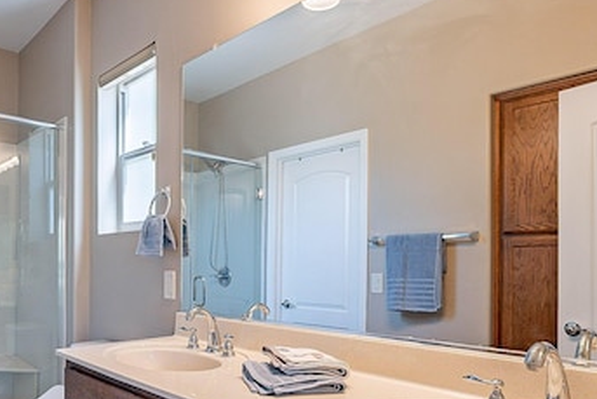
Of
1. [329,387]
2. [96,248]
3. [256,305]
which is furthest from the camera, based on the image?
[96,248]

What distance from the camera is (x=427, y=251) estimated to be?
1.35 metres

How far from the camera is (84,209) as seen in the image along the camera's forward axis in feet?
8.24

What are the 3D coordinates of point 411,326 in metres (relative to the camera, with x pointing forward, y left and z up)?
(1.35, -0.29, -0.34)

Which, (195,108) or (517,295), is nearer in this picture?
(517,295)

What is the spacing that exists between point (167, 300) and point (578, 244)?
4.79ft

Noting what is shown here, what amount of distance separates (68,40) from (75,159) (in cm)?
69

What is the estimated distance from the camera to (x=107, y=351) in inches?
61.7

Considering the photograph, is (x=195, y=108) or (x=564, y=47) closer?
(x=564, y=47)

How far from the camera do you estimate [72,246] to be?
2.49 metres

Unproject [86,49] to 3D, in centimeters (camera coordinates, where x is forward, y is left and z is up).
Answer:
(261, 116, 81)

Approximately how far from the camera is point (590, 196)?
1146 millimetres

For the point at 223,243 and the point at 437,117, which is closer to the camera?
the point at 437,117

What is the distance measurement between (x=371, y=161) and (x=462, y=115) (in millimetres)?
255

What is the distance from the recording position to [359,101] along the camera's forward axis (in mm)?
1553

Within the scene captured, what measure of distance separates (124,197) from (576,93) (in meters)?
1.92

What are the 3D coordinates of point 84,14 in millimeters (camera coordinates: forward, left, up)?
(2643, 1177, 1004)

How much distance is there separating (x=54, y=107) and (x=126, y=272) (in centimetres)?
119

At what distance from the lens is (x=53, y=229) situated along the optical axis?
2644mm

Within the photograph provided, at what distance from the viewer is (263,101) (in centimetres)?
180

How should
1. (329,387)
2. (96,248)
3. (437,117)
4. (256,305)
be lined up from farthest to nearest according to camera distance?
1. (96,248)
2. (256,305)
3. (437,117)
4. (329,387)

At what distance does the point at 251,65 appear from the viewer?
1.84 m

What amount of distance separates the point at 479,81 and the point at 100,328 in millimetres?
2031
